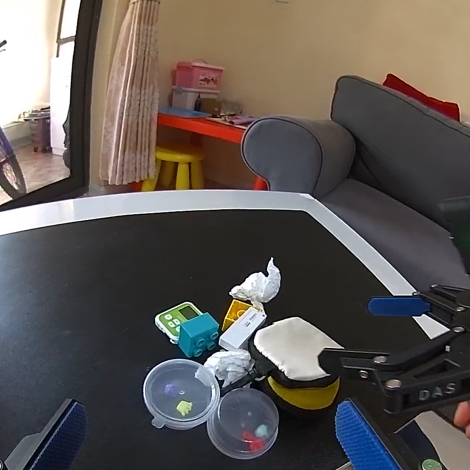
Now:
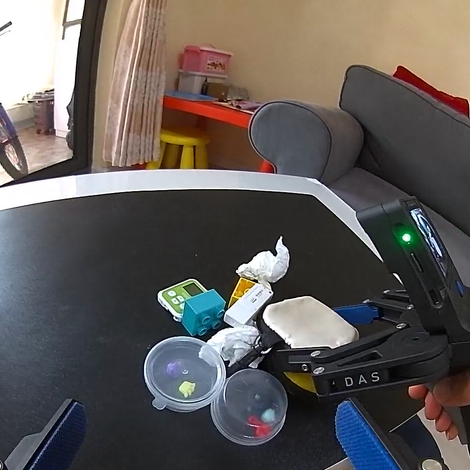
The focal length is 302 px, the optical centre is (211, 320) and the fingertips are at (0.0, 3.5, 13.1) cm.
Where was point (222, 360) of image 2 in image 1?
[217, 380]
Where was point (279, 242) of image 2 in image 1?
[270, 263]
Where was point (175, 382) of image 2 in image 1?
[172, 401]
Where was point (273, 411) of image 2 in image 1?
[265, 427]
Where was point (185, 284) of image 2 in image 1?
[181, 308]
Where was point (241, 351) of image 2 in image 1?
[234, 374]
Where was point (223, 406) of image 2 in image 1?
[218, 423]
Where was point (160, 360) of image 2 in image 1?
[159, 381]
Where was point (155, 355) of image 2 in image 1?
[153, 376]
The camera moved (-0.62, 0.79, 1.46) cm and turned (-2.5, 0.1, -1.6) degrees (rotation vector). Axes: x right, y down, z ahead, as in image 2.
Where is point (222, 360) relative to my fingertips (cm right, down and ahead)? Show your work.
Same point in image 1: (217, 380)
Lens distortion: small
Without the rotation = (217, 380) rotated by (2.5, -0.1, 1.6) degrees = (215, 367)
Parallax in x = 215 − 222 = -7 px, too small to triangulate
Depth by eye ≈ 23.1 cm
Right of the camera = (x − centre x) × depth / focal length = (222 − 211) × 23.1 / 302 = 0.8 cm
Down from the camera = (y − centre y) × depth / focal length = (360 − 320) × 23.1 / 302 = 3.1 cm
From the fingertips = (right, down, depth) − fingertips = (0.8, 3.1, 23.1) − (0.0, 3.5, 13.1) = (0.8, -0.4, 10.0) cm
If I closed now, would that point be between the fingertips? no
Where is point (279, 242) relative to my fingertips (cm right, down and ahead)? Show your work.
Same point in image 1: (270, 263)
Lens distortion: small
Without the rotation = (270, 263) rotated by (2.5, -0.1, 1.6) degrees = (272, 251)
Parallax in y = 251 − 242 = 9 px, too small to triangulate
Depth by eye ≈ 32.2 cm
Right of the camera ≈ 7.6 cm
Down from the camera ≈ -8.7 cm
From the fingertips = (right, down, depth) − fingertips = (7.6, -8.7, 32.2) − (0.0, 3.5, 13.1) = (7.6, -12.2, 19.1) cm
If I closed now, would that point be between the fingertips? no
